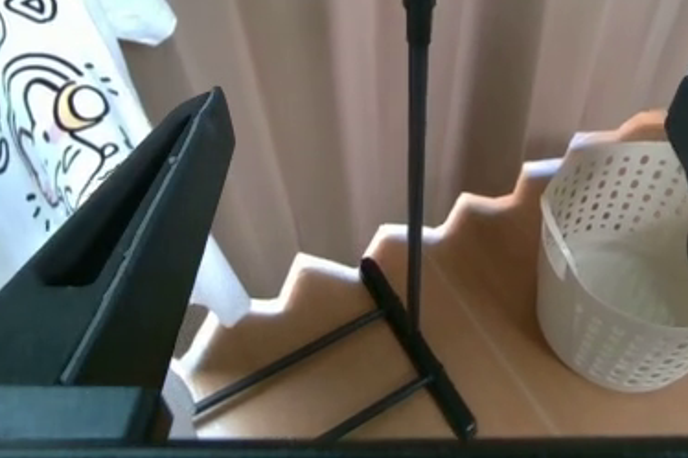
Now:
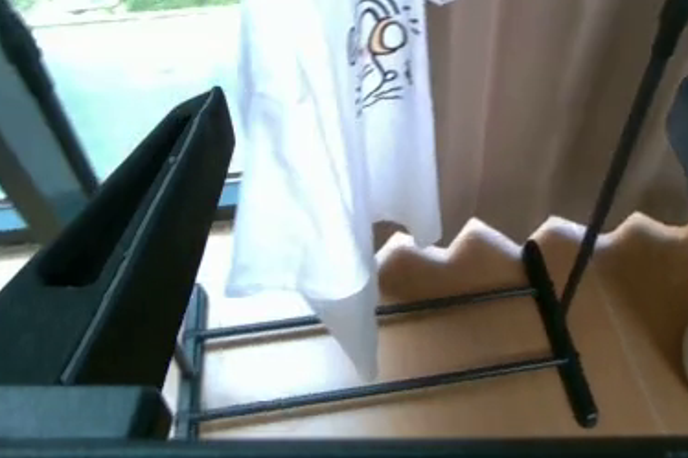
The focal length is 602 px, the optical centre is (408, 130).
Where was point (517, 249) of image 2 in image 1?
[354, 272]
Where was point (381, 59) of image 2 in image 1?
[85, 135]
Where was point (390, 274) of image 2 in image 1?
[221, 353]
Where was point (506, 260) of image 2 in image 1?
[346, 288]
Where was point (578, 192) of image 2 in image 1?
[398, 195]
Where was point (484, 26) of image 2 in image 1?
[227, 55]
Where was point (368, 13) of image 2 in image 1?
[37, 85]
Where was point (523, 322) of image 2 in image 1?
[379, 351]
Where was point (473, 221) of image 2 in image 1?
[301, 257]
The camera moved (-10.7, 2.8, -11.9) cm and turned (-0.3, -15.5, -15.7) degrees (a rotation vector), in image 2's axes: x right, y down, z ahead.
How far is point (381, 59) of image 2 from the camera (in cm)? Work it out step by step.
Same point in image 1: (85, 135)
Lens distortion: small
Without the rotation = (85, 135) rotated by (0.3, 15.5, 15.7) degrees = (280, 73)
Disparity in x = 280 - 381 = -101 px
Pixels from centre = 280 - 408 = -128 px
Depth = (focal length · move right - pixels from centre · move ahead) / disparity = (602 · (-10.7) - (-128) · (-11.9)) / (-101) = (-6441.4 - 1523.2) / (-101) = -7964.6 / (-101) = 78.9 cm
